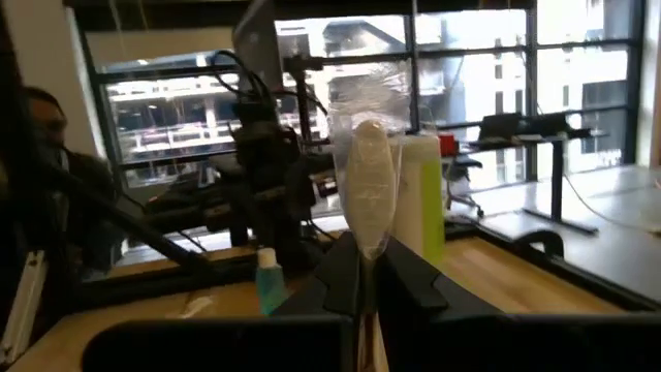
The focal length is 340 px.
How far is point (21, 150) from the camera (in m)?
0.463
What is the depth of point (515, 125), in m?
2.527
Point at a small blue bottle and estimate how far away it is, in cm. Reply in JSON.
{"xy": [272, 289], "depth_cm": 45.3}
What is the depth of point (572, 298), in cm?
42.3
